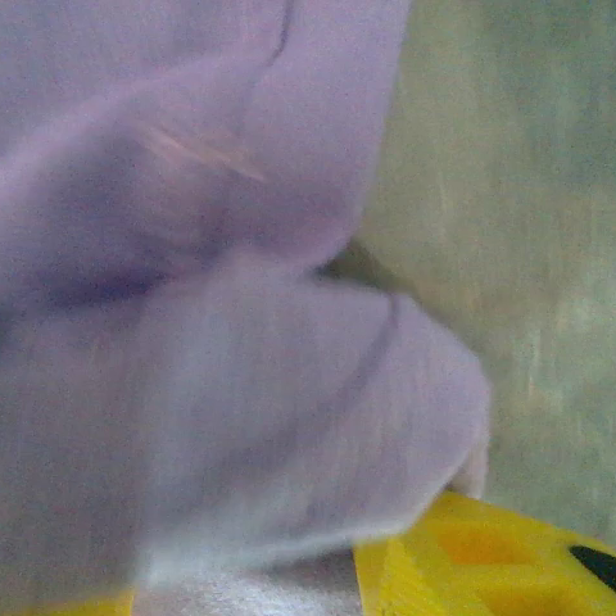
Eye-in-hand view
Input: Which way must you shift to be aligned with the T-shirt at (x=154, y=386): left or right?
Output: Left
Input: As seen by the hand camera, should the hand move up or down to line up on the T-shirt at (x=154, y=386)?
Output: Up
